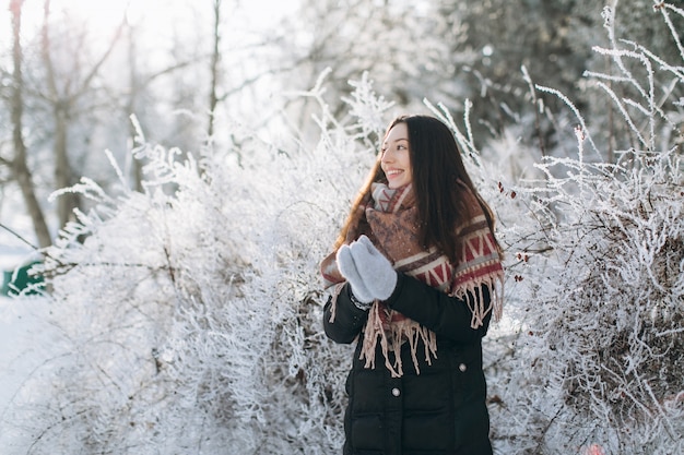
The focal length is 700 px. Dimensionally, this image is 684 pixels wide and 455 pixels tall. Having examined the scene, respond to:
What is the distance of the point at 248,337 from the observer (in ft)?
11.9

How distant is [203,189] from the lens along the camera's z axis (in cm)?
427

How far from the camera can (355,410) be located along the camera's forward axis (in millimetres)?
2465

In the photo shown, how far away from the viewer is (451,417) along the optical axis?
2.33m

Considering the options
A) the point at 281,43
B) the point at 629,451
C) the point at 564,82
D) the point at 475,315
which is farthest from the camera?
the point at 564,82

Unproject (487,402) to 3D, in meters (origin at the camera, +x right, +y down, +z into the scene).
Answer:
(0.77, 0.92, 3.68)

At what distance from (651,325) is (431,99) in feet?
36.2

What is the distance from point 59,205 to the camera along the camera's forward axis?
34.6 feet

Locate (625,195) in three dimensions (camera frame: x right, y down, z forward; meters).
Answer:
(1.16, -0.13, 2.88)

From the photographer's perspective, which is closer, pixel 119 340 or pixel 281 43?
pixel 119 340

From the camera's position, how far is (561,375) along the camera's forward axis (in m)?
3.05

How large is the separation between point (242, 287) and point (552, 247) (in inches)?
65.7

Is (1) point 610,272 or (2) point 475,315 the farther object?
(1) point 610,272

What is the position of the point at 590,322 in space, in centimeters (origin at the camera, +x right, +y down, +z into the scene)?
(106, 40, 298)

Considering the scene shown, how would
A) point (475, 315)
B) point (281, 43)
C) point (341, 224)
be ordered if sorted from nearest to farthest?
point (475, 315), point (341, 224), point (281, 43)

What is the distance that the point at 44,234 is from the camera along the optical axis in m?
9.02

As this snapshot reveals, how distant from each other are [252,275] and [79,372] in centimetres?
127

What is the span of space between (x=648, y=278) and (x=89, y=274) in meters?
3.16

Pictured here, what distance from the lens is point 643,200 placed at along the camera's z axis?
9.36 feet

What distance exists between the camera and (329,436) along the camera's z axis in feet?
11.9

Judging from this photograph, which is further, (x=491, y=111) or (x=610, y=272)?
(x=491, y=111)

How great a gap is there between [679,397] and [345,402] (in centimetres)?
168

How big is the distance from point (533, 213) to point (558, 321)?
540mm
